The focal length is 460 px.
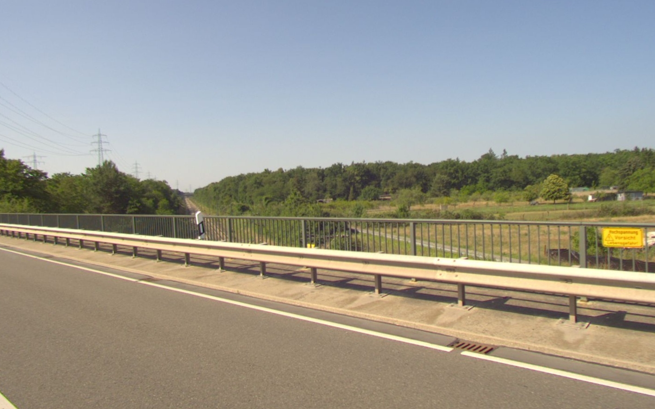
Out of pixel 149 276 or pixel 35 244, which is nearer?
pixel 149 276

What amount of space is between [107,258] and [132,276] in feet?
13.8

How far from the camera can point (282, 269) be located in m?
7.76

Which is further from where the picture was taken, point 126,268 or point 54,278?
point 126,268

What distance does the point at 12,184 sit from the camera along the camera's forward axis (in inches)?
2054

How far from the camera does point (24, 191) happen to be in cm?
5379

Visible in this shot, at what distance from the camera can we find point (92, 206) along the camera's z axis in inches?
2846

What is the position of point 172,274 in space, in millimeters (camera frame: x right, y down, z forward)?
(-3641, 1580, 10805)

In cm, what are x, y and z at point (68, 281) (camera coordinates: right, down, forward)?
(-598, 172, 1065)

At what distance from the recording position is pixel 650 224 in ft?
231

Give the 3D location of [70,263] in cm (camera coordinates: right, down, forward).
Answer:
(-776, 172, 1392)

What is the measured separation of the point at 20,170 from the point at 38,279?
5054 centimetres

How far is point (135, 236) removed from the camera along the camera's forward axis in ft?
46.5

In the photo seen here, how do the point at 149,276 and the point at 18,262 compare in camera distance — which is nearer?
the point at 149,276

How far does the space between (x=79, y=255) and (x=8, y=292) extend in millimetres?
5947

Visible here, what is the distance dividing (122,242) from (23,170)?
50.0 meters

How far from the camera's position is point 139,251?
1136 centimetres

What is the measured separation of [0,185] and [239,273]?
2238 inches

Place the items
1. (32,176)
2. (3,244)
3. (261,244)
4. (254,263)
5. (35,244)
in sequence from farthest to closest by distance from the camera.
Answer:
1. (32,176)
2. (3,244)
3. (35,244)
4. (261,244)
5. (254,263)

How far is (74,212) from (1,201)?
17.3 metres

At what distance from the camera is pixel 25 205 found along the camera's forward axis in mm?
47083

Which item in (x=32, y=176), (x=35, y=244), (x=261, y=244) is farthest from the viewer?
(x=32, y=176)

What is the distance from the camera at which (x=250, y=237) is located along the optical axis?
10273 mm
